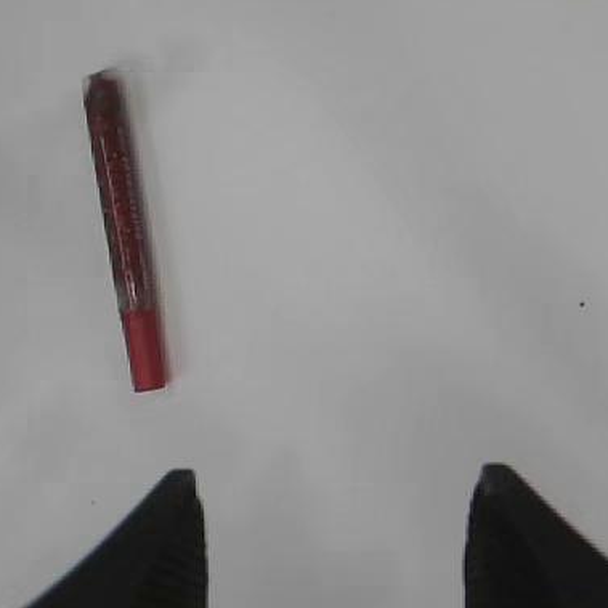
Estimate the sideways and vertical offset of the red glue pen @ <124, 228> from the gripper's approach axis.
left by 7.9 centimeters, down by 2.2 centimeters
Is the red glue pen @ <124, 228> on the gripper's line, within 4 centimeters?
no
